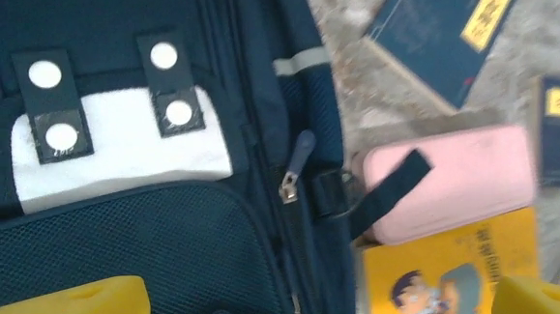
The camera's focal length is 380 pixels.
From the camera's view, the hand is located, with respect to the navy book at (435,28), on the left.
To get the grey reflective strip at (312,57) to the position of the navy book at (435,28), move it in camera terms 13.0cm right, 6.5cm up and 13.5cm forward.
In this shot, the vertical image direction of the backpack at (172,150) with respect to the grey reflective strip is down.
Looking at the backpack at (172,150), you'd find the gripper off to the right in this shot.
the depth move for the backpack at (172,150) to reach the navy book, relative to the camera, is farther
